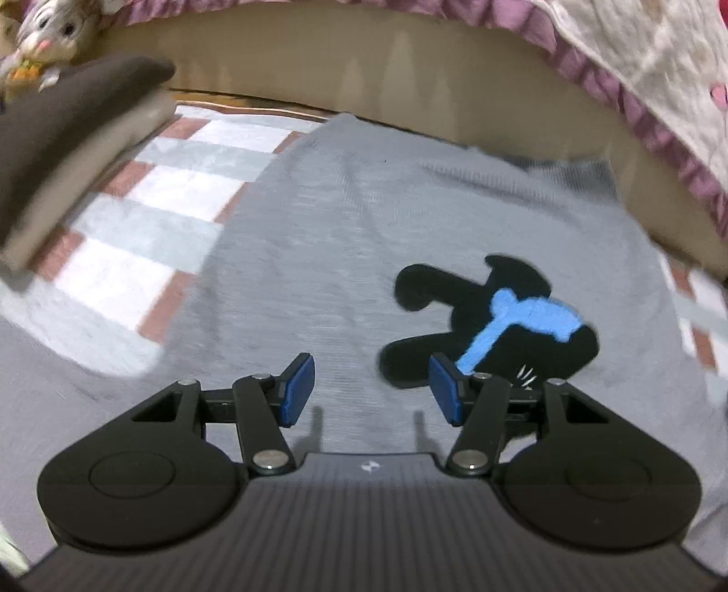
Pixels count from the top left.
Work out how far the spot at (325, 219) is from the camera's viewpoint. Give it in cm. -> 30.7 cm.
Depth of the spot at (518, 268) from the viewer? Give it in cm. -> 30.4 cm.
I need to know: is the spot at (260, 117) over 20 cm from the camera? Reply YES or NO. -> YES.
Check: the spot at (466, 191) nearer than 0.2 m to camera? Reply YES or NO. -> NO.
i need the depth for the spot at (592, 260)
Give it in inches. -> 13.5 in.
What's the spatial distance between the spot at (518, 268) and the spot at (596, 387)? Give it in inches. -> 5.4 in.
